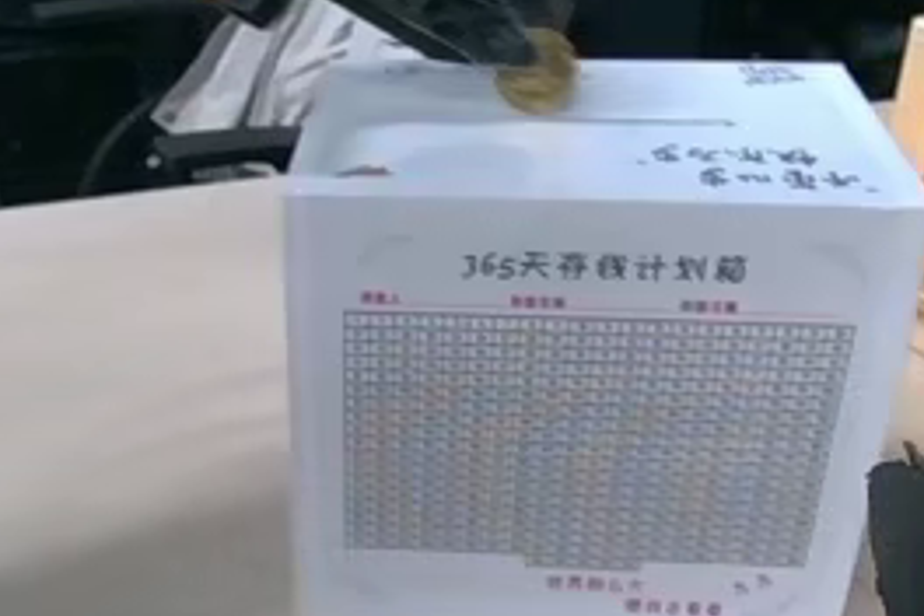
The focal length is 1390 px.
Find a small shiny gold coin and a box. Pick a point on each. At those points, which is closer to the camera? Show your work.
Small shiny gold coin: at (537, 89), depth ~ 41.0 cm
Box: at (600, 334), depth ~ 36.0 cm
Comparison: 36.0 < 41.0
Closer to the camera: box
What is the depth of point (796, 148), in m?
0.36
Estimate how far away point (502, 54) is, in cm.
41.3
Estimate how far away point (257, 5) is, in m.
0.41
